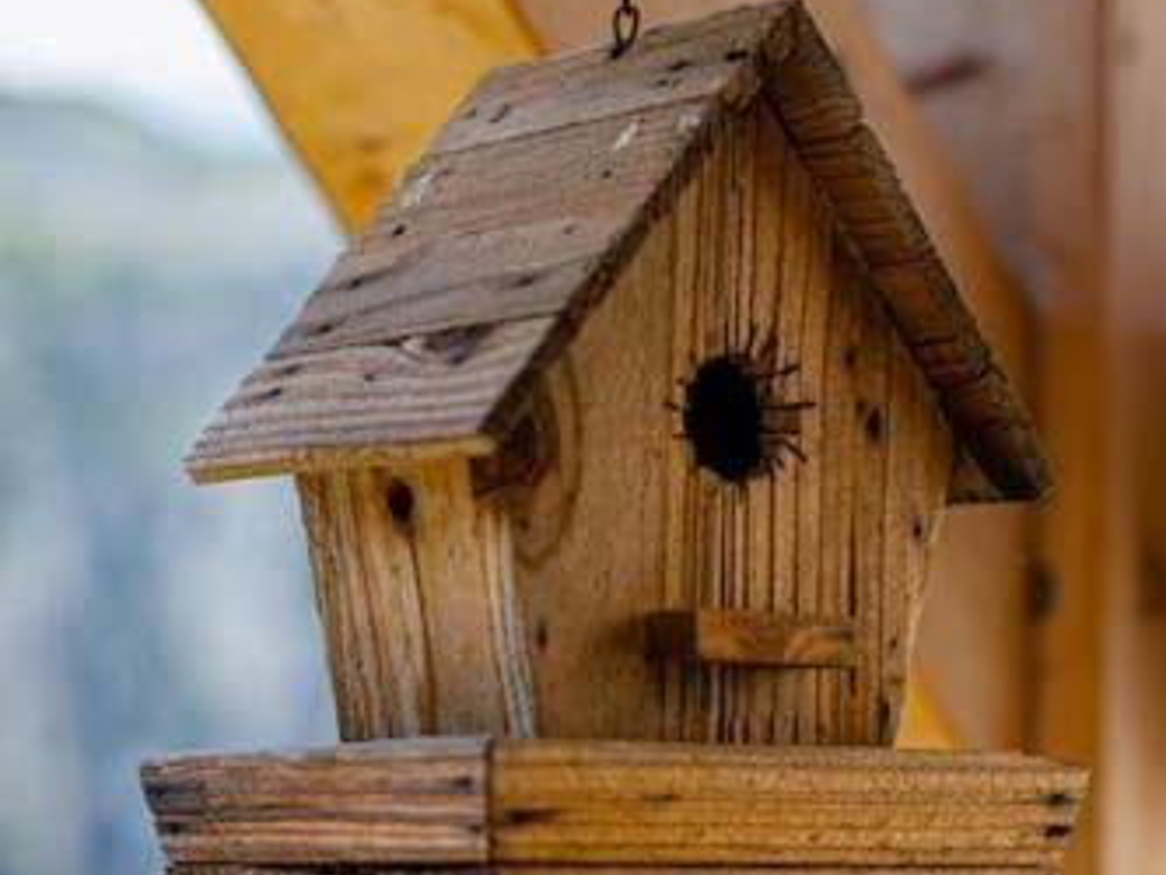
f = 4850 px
Input: What's the minimum gripper opening that fits around the wooden birdhouse?
Output: 193 mm, roughly.
Input: How far into the scene is the birdhouse base platform, counting from the camera?
Output: About 1148 mm from the camera.
